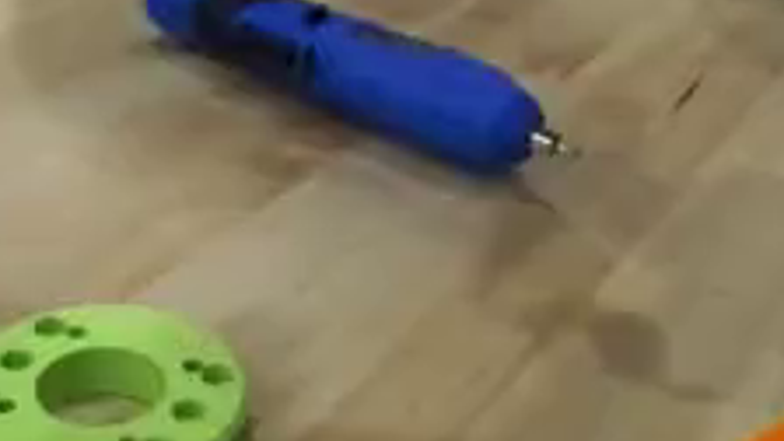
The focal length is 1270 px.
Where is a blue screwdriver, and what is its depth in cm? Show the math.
Pixel: (393, 82)
Edge pixels: (339, 113), (375, 26)
Size in pixels = √((375 - 339)² + (113 - 26)²) = 94 px
Real size ≈ 4.2 cm
Distance = focal length × real size / size in pixels = 1270 × 4.2 / 94 = 56.7 cm
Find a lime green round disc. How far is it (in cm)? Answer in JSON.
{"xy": [96, 404], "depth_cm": 41.0}
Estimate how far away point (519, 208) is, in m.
0.56
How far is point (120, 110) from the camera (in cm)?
56.9
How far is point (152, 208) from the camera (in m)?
0.51
